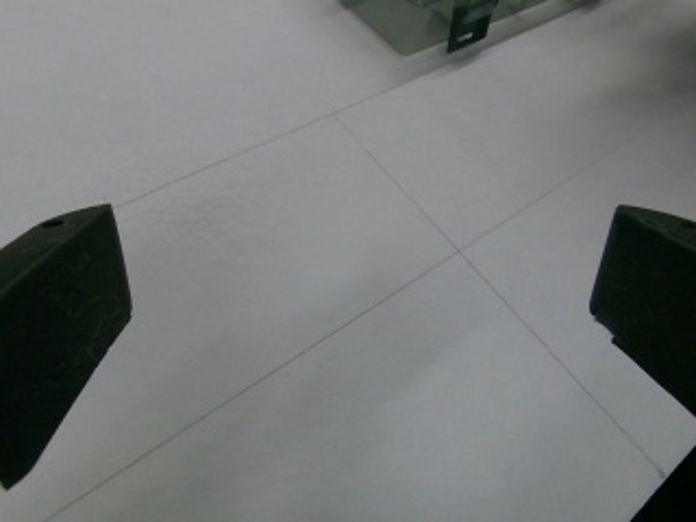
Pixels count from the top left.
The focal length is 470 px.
How far away does pixel (x=362, y=192) sit from the point where this was shot (cm)? Its depth is about 21.2cm.
Of pixel (x=547, y=286) and pixel (x=251, y=353), which is a longer way from the camera? Pixel (x=547, y=286), it's more distant.
Calculate the distance from pixel (x=644, y=475) to pixel (x=362, y=192). In cm, please. ~15.0cm
